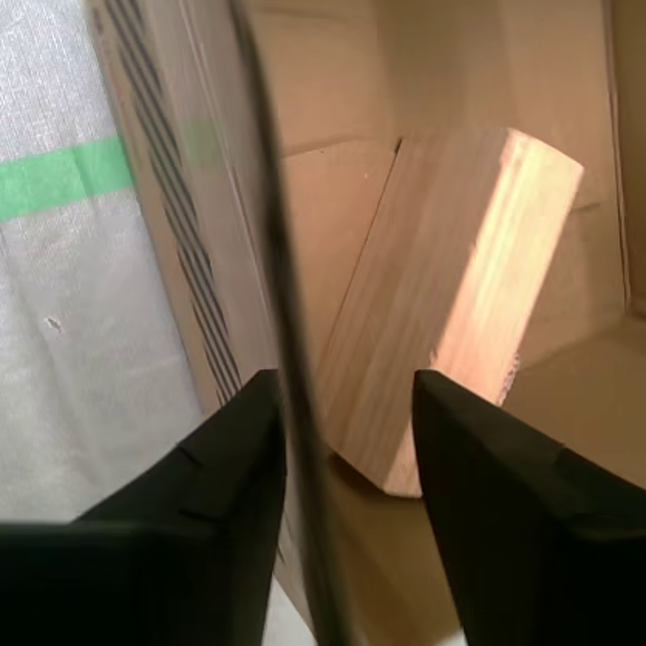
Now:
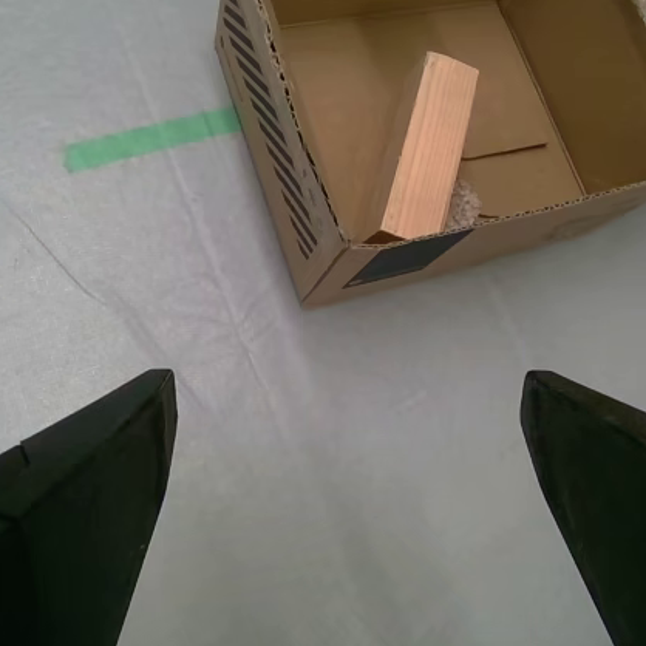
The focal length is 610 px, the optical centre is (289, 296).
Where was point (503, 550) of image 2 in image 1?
out of view
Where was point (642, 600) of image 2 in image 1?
on the gripper
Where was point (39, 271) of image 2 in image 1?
out of view
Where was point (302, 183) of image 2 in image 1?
hidden
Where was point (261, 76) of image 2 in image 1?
[198, 232]
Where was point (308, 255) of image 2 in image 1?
hidden
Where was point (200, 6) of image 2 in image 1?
out of view
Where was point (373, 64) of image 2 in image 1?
[386, 65]
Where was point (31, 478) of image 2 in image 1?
on the gripper
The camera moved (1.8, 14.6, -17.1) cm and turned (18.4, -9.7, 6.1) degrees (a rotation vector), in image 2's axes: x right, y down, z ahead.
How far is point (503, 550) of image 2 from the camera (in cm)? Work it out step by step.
Match in image 1: out of view, so can't triangulate
Estimated depth: about 35.5 cm
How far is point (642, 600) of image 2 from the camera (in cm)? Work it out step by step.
Match in image 1: it moves with the camera, so can't triangulate
Estimated depth: about 7.5 cm
